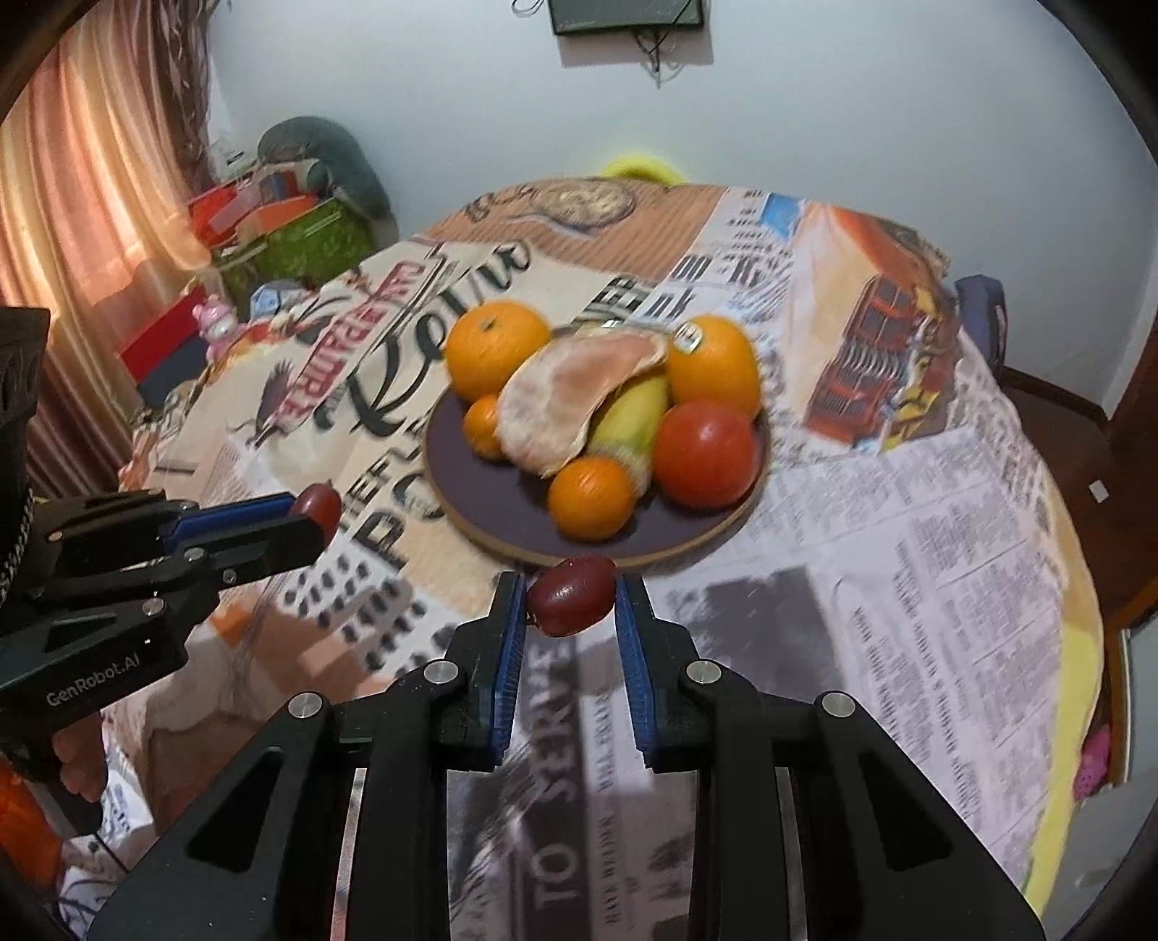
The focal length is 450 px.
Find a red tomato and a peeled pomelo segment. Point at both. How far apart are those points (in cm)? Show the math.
Red tomato: at (706, 455), depth ≈ 18.4 cm
Peeled pomelo segment: at (548, 403), depth ≈ 20.2 cm
Gap in the image plane ≈ 7.1 cm
Depth gap = 20.2 - 18.4 = 1.8 cm
Straight-line distance = sqrt(gap in the image plane^2 + depth gap^2) = sqrt(7.1^2 + 1.8^2) = 7.3 cm
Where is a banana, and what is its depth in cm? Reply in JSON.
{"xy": [624, 426], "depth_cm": 21.1}
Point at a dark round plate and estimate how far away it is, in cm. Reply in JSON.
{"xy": [496, 504], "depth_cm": 22.1}
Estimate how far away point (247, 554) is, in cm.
11.3
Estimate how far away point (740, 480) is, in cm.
18.6
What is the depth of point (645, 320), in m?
0.344
